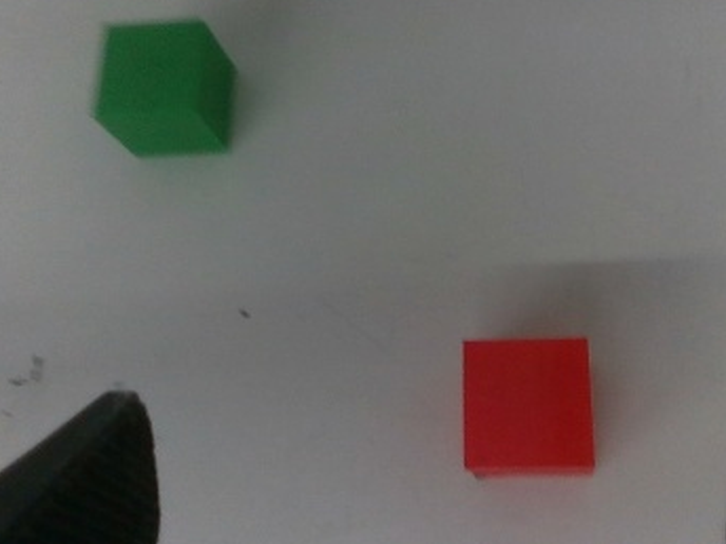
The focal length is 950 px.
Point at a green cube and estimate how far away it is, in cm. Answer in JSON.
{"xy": [167, 72], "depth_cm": 45.0}
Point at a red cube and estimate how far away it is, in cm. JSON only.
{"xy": [528, 380], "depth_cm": 37.2}
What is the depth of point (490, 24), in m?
0.484
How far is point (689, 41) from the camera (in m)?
0.464
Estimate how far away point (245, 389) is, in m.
0.441
